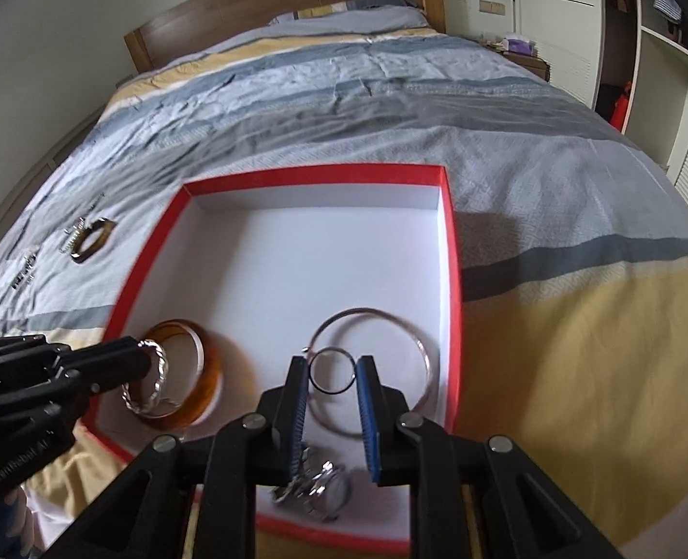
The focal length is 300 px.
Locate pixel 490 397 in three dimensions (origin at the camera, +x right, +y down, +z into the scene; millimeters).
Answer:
(71, 56, 122)

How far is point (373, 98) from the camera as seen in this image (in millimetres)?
366

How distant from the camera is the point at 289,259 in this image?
0.644ft

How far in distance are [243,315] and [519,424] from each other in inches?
6.56

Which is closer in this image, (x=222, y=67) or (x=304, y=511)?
(x=304, y=511)

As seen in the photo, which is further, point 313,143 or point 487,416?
point 313,143

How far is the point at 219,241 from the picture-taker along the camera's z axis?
21.8 cm

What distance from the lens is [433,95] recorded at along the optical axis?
0.36 metres

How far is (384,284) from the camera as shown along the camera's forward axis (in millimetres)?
175

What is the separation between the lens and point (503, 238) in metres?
0.17

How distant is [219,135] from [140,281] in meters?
0.30

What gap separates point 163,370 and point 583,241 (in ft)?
0.93

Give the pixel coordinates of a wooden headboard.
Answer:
(288, 5)

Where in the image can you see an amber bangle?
(206,367)

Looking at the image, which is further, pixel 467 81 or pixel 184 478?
pixel 467 81

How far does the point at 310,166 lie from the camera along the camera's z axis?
0.618 ft

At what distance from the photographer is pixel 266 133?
0.34 metres

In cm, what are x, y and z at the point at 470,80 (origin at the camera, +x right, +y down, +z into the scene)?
(22.9, -35.7, 41.1)

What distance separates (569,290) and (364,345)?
0.13 metres

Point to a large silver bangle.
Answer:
(423,352)

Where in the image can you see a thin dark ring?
(332, 349)
